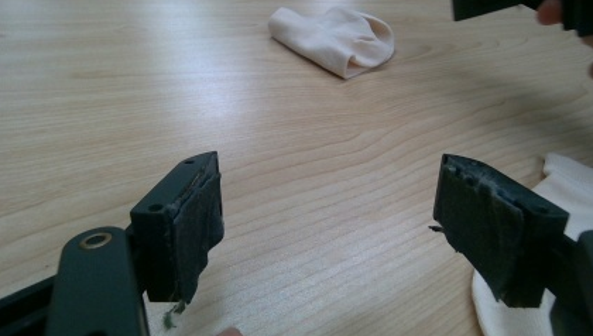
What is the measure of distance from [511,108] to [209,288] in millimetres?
273

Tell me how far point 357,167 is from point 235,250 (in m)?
0.083

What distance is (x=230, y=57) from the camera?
0.744 ft

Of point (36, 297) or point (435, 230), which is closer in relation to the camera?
point (36, 297)

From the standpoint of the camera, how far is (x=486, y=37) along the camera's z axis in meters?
0.365

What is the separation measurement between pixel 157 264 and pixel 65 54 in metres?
0.195

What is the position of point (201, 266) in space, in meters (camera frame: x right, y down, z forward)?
(-0.025, 0.026, 0.081)

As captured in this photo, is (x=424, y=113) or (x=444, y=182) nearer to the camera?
(x=444, y=182)

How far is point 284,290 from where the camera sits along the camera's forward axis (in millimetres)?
119

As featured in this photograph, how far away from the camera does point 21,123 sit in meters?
0.150

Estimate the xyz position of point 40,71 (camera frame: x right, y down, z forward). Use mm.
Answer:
(-149, -57, 178)

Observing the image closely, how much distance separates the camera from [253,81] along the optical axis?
21.1 centimetres

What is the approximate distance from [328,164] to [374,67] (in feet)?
0.419

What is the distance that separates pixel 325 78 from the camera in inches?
9.09

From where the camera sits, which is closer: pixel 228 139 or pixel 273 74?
pixel 228 139

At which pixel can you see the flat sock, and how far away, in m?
[564,189], 0.184 m

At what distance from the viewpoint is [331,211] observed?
14.9cm

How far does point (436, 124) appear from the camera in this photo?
216 millimetres
